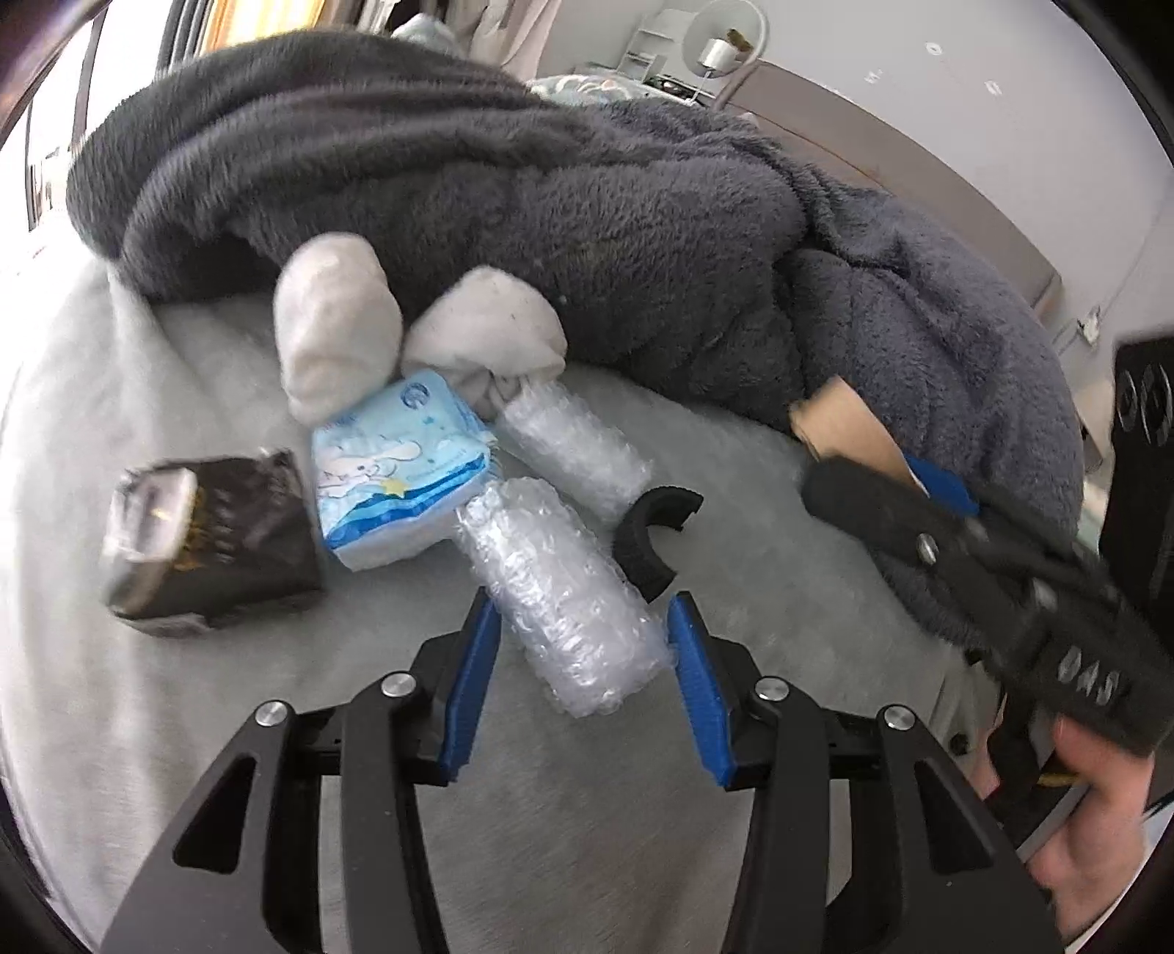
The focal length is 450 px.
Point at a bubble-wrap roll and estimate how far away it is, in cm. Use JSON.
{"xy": [565, 595], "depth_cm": 10.2}
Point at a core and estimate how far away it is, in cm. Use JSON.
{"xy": [843, 430], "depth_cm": 10.4}
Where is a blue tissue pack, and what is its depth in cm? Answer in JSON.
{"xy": [400, 478], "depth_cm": 12.6}
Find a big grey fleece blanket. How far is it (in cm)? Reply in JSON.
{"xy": [587, 213], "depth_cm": 17.4}
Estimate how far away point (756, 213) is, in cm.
20.2
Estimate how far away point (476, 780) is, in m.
0.100
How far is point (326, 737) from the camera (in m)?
0.063
